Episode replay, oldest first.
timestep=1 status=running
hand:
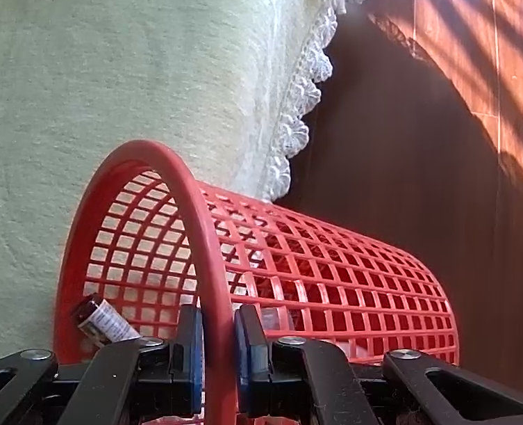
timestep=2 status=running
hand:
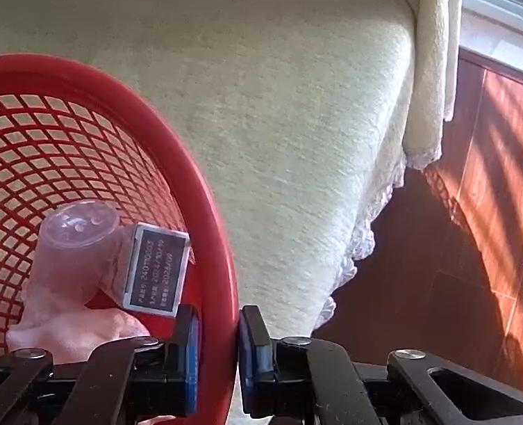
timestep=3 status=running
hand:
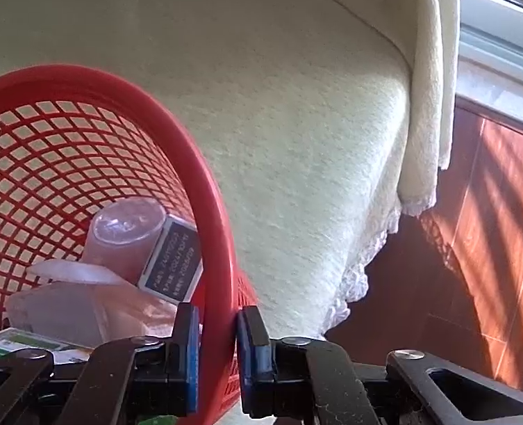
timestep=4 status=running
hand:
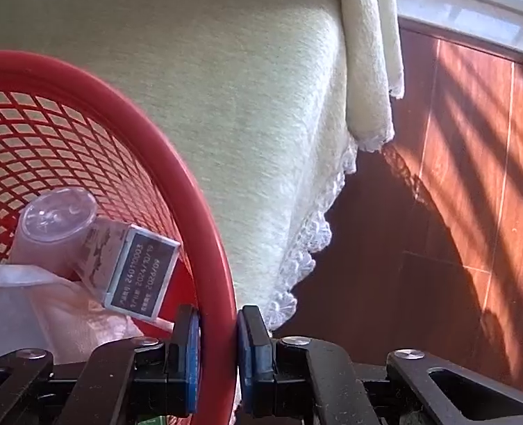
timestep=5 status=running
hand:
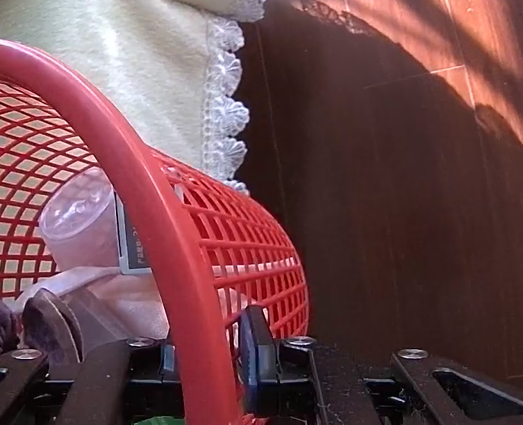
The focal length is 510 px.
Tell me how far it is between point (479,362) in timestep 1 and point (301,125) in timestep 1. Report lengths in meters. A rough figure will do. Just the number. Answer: 0.39
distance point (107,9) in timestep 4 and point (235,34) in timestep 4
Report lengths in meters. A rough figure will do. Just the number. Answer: 0.10
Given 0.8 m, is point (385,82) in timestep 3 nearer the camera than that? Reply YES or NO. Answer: YES
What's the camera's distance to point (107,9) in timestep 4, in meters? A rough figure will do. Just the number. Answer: 0.36
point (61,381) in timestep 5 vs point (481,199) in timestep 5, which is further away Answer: point (481,199) in timestep 5
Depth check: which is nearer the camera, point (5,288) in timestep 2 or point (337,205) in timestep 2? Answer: point (5,288) in timestep 2
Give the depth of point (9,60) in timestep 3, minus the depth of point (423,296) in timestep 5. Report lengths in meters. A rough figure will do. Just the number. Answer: -0.25
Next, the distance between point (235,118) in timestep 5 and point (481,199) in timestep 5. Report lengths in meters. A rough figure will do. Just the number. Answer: 0.34
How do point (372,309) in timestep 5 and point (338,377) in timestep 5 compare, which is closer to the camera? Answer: point (338,377) in timestep 5
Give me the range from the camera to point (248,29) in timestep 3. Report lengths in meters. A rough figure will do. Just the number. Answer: 0.43
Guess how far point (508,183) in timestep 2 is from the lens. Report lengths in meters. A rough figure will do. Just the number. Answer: 0.71
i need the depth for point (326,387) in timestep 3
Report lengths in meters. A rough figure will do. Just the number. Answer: 0.08
